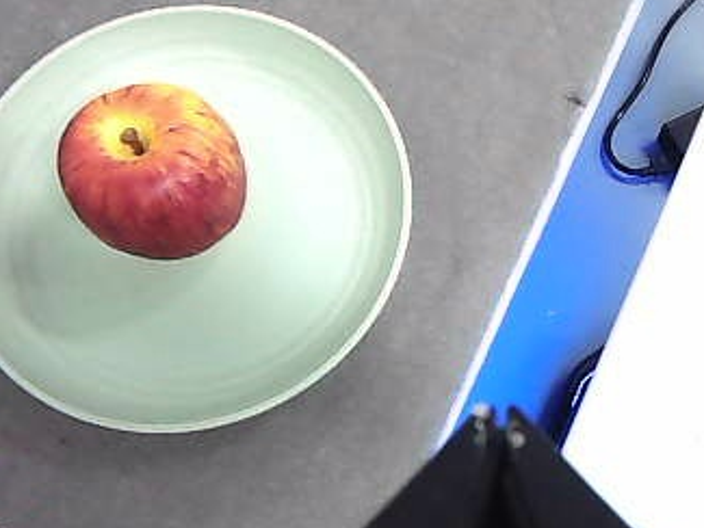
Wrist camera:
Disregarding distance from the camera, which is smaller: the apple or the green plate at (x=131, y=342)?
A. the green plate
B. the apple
B
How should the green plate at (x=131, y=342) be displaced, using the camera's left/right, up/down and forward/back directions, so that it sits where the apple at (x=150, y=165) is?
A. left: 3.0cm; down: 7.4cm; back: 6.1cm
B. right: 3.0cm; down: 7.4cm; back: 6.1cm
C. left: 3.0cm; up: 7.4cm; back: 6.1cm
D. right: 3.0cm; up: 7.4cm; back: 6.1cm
D
